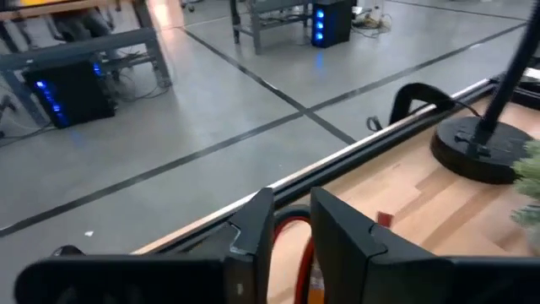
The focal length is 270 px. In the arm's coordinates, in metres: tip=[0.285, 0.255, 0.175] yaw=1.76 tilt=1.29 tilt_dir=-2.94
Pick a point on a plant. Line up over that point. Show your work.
Plant: pixel (526, 215)
Going straight down, the gripper lands: below the image
Offset right in the image ≈ 0.215 m
Offset up in the image ≈ 0.090 m
Image right, in the arm's axes = (cos(yaw), sin(yaw)) = (cos(1.76), sin(1.76)) = (-0.188, 0.982)
Image up, in the arm's axes = (-sin(yaw), cos(yaw)) = (-0.982, -0.188)
Move = offset right × image right + offset up × image up = 0.215 × (-0.188, 0.982) + 0.090 × (-0.982, -0.188) = (-0.129, 0.194) m
Goal = tip + move = (0.285, 0.255) + (-0.129, 0.194) = (0.156, 0.449) m
Length of the move = √((-0.129)² + 0.194²) = 0.233 m
Lined up already (within 0.02 m)? 0.233 ≥ 0.02, so no
